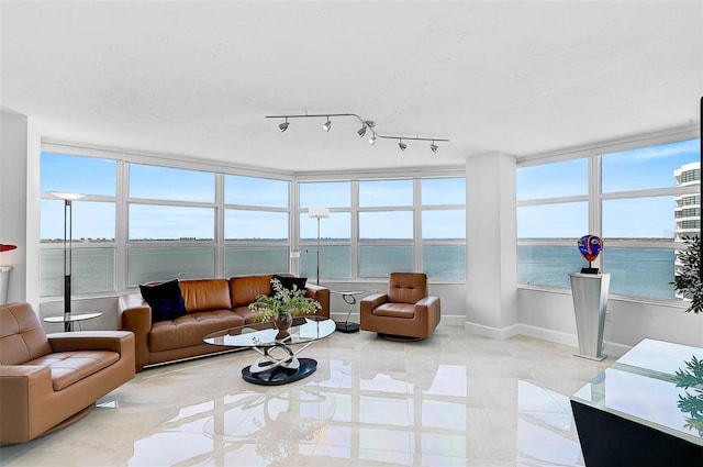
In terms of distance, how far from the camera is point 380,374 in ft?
11.7

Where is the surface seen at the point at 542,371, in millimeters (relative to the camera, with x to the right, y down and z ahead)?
(2029, 1473, 3611)

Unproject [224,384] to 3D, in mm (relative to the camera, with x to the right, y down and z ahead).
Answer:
(-1253, 1487, 3352)

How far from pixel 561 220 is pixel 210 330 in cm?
484

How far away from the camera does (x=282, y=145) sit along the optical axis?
439 cm

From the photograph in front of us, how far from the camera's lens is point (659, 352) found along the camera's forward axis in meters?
2.29

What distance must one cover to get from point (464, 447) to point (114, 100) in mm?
3918

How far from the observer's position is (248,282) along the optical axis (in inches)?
201

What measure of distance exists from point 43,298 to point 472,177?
5827mm

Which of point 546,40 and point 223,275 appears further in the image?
point 223,275

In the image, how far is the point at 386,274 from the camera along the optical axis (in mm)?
5984

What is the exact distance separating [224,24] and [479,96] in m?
2.03

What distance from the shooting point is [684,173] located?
12.3 ft

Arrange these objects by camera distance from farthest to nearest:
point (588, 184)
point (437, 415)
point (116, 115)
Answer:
point (588, 184) → point (116, 115) → point (437, 415)

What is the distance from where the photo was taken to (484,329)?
16.1ft

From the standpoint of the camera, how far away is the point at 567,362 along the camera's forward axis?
3.89 metres

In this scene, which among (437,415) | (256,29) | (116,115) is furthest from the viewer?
(116,115)

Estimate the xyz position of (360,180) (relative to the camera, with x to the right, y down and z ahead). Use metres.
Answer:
(0.17, -0.93, 6.00)

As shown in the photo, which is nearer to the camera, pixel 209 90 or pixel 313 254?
pixel 209 90

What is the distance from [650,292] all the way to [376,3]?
4404mm

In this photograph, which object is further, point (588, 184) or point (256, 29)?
point (588, 184)

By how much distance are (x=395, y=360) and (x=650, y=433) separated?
272 centimetres

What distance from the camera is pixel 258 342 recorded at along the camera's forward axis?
3318mm
